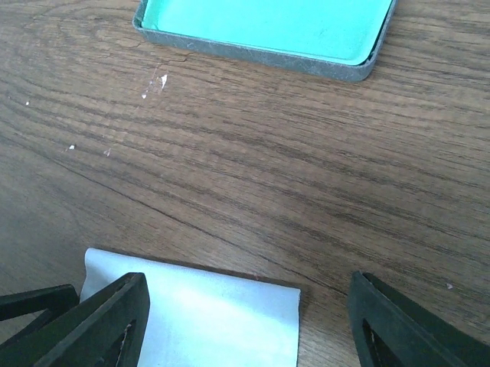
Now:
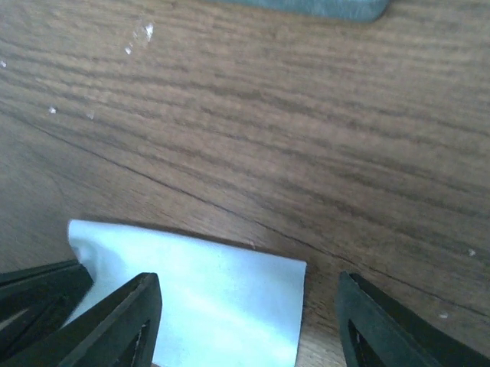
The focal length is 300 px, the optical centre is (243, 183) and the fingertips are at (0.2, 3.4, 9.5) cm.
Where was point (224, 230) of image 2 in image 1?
[230, 262]
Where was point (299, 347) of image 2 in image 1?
out of view
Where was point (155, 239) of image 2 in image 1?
[166, 270]
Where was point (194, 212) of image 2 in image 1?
[203, 245]
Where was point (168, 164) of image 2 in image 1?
[179, 200]
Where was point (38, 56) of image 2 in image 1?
[60, 97]
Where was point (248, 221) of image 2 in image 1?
[252, 254]
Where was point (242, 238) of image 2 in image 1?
[246, 270]
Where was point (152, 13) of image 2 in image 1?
[167, 63]
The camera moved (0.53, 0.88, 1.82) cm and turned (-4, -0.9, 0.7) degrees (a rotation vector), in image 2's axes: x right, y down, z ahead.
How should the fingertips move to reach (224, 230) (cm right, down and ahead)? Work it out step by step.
Match in image 1: (230, 262)
Lens distortion: small
Corrected for the turn = (230, 262) rotated by (4, 0.9, -0.7) degrees = (236, 240)
Shift in x = 236 - 224 = 12 px
Pixels from centre = 236 - 243 = -7 px
Depth = (focal length * move right - pixels from centre * move ahead) / shift = (300 * 0.53 - (-7) * 1.82) / 12 = (159 - (-12.74)) / 12 = 171.74 / 12 = 14.3 cm
Right of the camera = (x - centre x) * depth / focal length = (224 - 243) * 14.3 / 300 = -0.9 cm
Down from the camera = (y - centre y) * depth / focal length = (230 - 183) * 14.3 / 300 = 2.2 cm
Offset = (right, down, depth) - fingertips = (-0.9, 2.2, 14.3) - (0.2, 3.4, 9.5) = (-1.1, -1.2, 4.8) cm
Is that point where the fingertips would close? no
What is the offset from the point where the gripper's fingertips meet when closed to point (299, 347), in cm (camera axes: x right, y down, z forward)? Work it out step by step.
Match in image 1: out of view, so can't triangulate
Depth ~ 13.3 cm
Right of the camera = (x - centre x) * depth / focal length = (299 - 243) * 13.3 / 300 = 2.5 cm
Down from the camera = (y - centre y) * depth / focal length = (347 - 183) * 13.3 / 300 = 7.3 cm
Offset = (right, down, depth) - fingertips = (2.5, 7.3, 13.3) - (0.2, 3.4, 9.5) = (2.3, 3.9, 3.8) cm
Is that point where the fingertips would close? no
